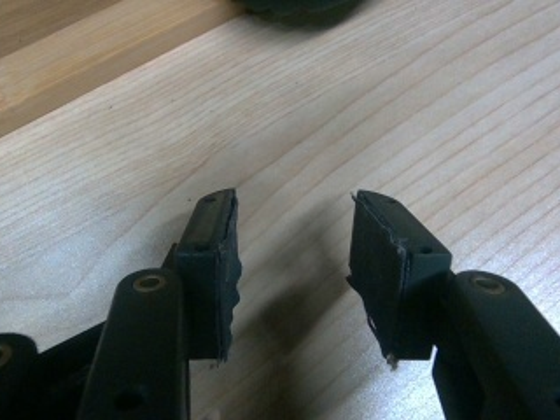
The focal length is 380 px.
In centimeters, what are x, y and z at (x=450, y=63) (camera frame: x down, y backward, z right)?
(-5.3, -14.2, 6.2)

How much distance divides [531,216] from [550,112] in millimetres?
41

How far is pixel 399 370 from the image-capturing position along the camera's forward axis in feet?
0.352

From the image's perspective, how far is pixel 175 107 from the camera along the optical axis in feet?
0.433

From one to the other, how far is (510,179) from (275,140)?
7.8cm

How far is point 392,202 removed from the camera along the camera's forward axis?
0.091m

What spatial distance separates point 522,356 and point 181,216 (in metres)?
0.094

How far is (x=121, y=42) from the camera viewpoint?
0.127 metres

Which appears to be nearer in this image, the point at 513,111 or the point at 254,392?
the point at 254,392

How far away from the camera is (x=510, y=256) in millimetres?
119

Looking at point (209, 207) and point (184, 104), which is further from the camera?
point (184, 104)

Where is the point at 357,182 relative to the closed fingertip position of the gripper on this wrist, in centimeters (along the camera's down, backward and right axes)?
(-1.6, -1.1, 2.1)

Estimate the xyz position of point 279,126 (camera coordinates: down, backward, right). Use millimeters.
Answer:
(-29, -131, 0)

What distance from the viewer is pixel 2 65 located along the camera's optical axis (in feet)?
0.400

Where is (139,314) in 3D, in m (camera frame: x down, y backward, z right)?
(0.017, -0.061, -0.023)

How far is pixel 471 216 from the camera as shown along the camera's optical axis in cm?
12.3

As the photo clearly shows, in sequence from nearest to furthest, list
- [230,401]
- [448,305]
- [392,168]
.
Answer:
[448,305] < [230,401] < [392,168]

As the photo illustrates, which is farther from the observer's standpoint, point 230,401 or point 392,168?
point 392,168

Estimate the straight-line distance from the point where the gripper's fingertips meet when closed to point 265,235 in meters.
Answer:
0.010

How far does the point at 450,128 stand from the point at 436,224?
0.036m

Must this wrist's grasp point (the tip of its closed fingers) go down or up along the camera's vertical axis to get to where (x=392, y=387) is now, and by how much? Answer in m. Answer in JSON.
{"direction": "down", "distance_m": 0.041}

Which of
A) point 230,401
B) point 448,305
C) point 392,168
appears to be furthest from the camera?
point 392,168

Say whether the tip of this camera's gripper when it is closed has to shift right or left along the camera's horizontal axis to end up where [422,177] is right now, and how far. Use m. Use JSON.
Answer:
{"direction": "right", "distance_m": 0.043}

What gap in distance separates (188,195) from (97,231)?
0.101 ft

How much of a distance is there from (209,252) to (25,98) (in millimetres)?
96

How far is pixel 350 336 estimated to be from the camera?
0.110 metres

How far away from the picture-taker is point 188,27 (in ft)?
0.446
